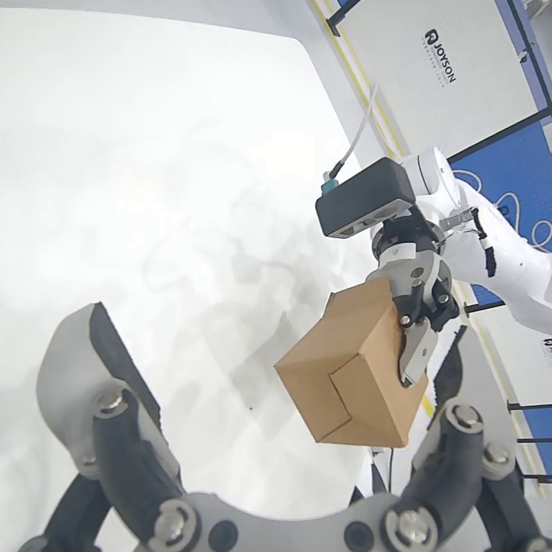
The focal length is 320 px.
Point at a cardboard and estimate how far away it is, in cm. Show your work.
Position in the image: (338, 374)
Opposite edges: (293, 400), (397, 359)
Size in pixels = √((397 − 293)² + (400 − 359)²) = 112 px
True size ≈ 8.5 cm
Depth = focal length × true size / size in pixels = 320 × 8.5 / 112 = 24.3 cm
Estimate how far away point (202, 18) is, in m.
1.34
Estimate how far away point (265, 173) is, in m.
0.42
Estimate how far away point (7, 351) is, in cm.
18.3
